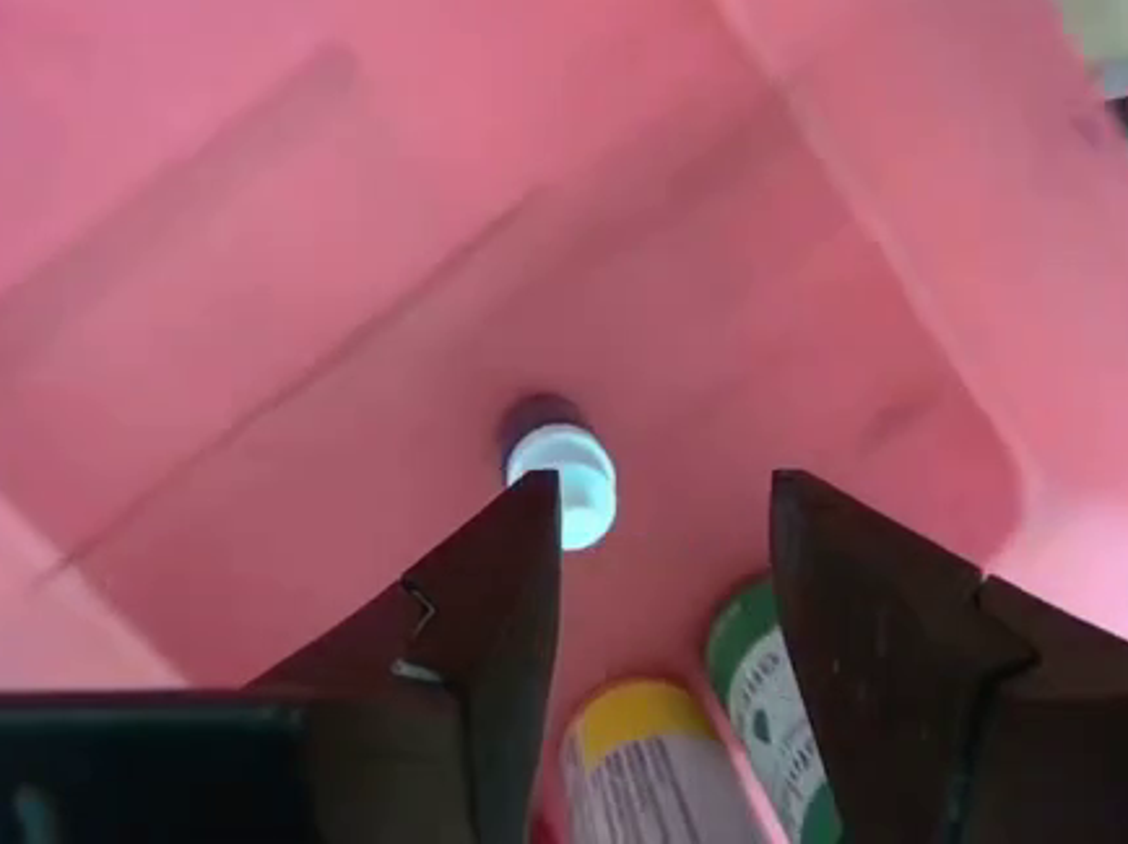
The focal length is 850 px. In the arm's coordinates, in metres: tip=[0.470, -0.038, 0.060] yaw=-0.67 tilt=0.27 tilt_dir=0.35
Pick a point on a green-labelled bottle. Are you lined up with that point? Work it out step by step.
Green-labelled bottle: at (757, 686)
Where the gripper would land: (609, 425)
Offset right in the image ≈ 0.022 m
Offset up in the image ≈ -0.044 m
Image right, in the arm's axes = (cos(yaw), sin(yaw)) = (cos(-0.67), sin(-0.67)) = (0.784, -0.621)
Image up, in the arm's axes = (-sin(yaw), cos(yaw)) = (0.621, 0.784)
Move = offset right * image right + offset up * image up = 0.022 * (0.784, -0.621) + (-0.044) * (0.621, 0.784) = (-0.010, -0.048) m
Goal = tip + move = (0.470, -0.038) + (-0.010, -0.048) = (0.460, -0.086) m
Distance to move = sqrt((-0.010)^2 + (-0.048)^2) = 0.049 m
Lined up (within 0.02 m)? 0.049 >= 0.02, so no
